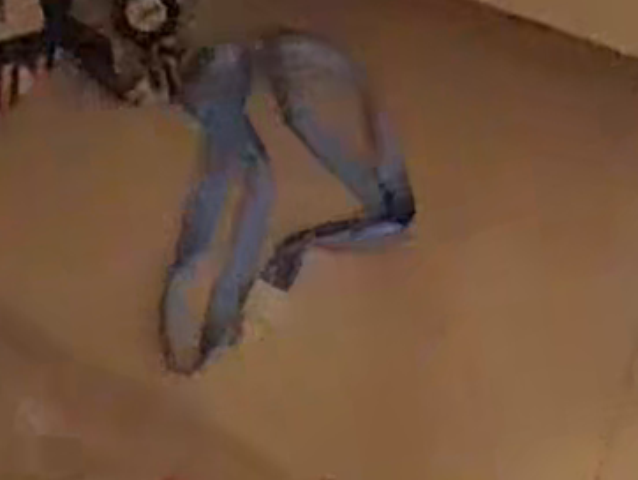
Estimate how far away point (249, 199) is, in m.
0.640
